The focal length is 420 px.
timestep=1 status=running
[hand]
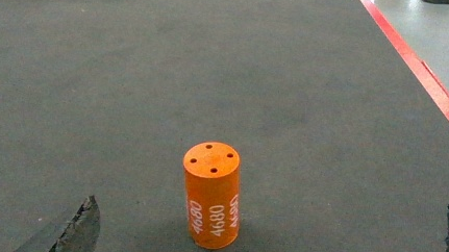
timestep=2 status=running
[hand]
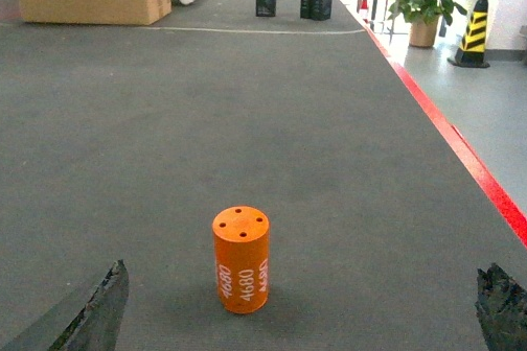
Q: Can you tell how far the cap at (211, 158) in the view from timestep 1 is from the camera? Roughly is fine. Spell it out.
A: Thirty-two centimetres
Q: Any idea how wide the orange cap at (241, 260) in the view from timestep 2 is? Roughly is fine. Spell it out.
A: Four centimetres
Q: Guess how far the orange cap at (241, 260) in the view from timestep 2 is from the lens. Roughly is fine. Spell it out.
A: Thirty-two centimetres
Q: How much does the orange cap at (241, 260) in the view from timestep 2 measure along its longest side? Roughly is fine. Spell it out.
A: Nine centimetres
